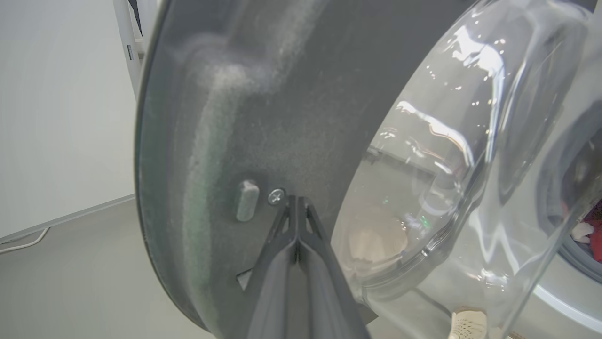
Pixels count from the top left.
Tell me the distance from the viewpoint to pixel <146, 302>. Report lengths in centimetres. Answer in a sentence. Pixel <146, 302> lies at roughly 48.0 cm from the camera.
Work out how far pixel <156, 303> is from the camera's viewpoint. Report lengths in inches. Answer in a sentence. The z-distance from the camera to pixel <156, 303> is 19.0 in.
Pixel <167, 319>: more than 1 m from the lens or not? nope
